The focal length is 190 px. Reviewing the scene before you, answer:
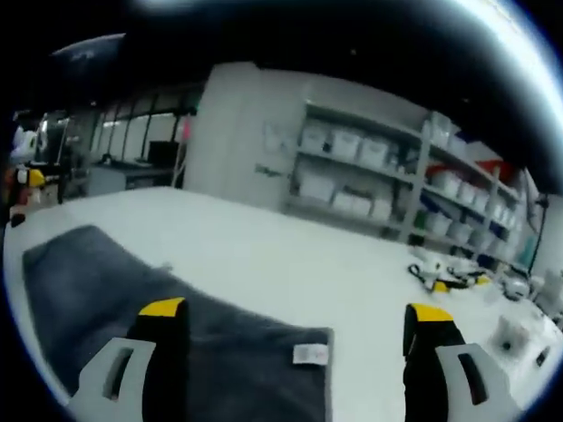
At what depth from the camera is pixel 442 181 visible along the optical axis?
1846 mm

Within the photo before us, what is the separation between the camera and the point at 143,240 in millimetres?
425

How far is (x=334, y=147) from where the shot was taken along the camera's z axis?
190.7 centimetres

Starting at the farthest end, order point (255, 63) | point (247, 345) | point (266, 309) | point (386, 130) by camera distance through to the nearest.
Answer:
point (255, 63) → point (386, 130) → point (266, 309) → point (247, 345)

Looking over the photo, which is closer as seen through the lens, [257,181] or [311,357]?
[311,357]

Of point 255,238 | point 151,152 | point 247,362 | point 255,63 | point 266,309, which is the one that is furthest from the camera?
point 151,152

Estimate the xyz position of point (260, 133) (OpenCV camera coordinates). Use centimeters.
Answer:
(-31.2, -112.6, 264.9)

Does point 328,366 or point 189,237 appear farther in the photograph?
point 189,237

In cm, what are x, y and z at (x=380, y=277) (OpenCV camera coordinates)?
(30.5, 20.4, 51.5)

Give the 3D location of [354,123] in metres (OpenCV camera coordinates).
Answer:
(0.923, -1.137, 2.187)

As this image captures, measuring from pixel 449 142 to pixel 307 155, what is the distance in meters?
2.014

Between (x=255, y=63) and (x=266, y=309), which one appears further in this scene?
(x=255, y=63)

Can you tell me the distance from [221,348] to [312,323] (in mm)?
164

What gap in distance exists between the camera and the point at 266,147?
267.4 centimetres

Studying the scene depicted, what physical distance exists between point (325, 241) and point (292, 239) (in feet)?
0.461

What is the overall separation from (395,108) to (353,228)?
1963mm

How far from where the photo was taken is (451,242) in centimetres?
184.8

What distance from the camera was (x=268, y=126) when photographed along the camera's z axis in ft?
8.576

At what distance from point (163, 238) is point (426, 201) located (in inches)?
126.68

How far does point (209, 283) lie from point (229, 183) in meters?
2.628

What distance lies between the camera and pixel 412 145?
2139 mm

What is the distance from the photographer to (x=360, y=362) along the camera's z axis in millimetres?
208

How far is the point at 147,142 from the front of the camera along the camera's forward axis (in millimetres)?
3532
